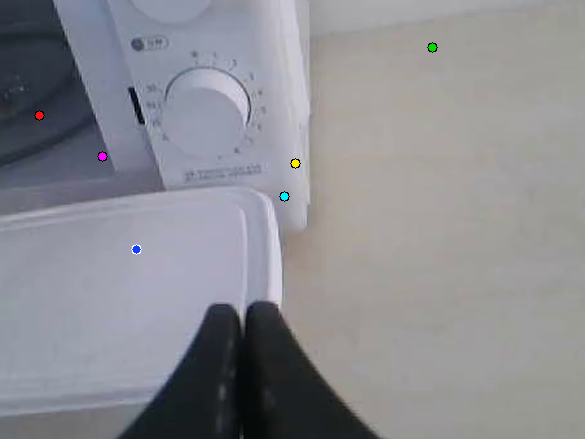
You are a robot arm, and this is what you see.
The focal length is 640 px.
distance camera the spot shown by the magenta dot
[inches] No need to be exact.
Roughly 17 in
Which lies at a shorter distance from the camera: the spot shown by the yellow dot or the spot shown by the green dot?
The spot shown by the yellow dot
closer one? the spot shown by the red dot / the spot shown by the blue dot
The spot shown by the blue dot
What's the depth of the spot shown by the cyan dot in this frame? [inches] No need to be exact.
Roughly 15 in
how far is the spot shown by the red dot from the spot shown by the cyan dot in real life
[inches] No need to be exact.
Roughly 9 in
